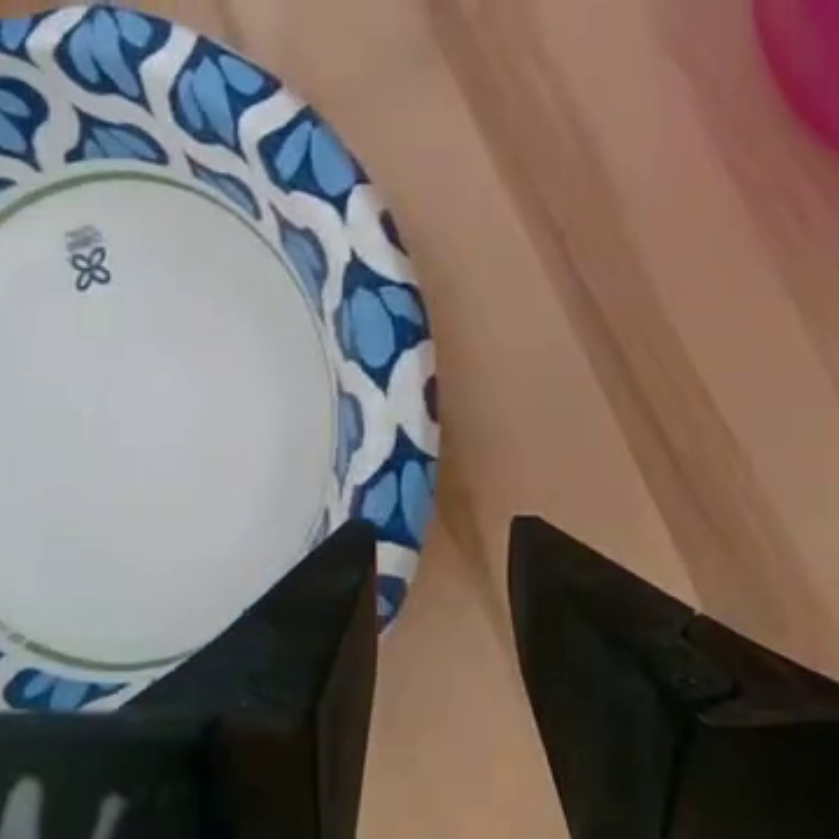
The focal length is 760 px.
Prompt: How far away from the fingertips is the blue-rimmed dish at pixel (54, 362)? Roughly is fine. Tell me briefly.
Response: 14 centimetres.

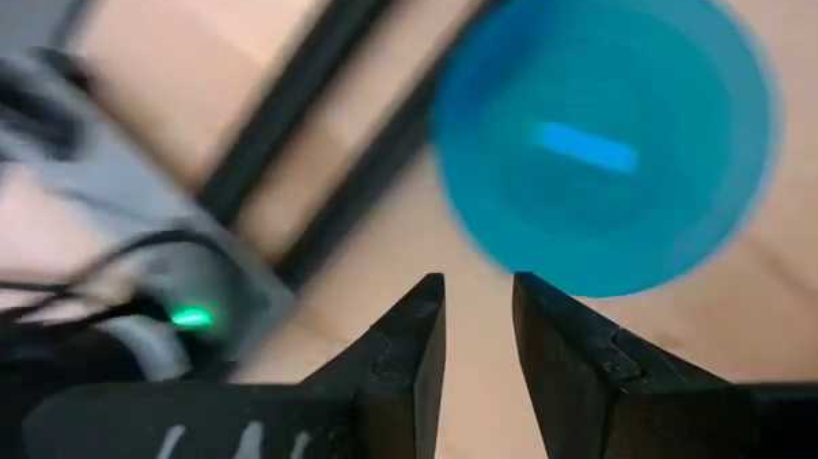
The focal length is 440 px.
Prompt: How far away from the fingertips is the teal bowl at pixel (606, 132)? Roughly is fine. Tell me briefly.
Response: 12 centimetres.

